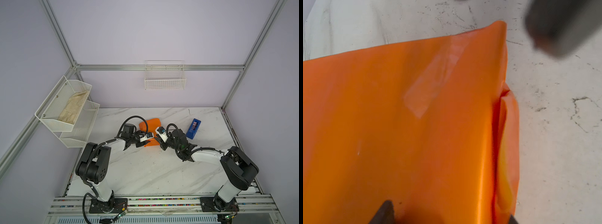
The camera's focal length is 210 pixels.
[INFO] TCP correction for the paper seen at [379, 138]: Left: 3.7 centimeters / up: 1.7 centimeters
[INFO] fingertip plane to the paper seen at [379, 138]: 3.1 centimeters
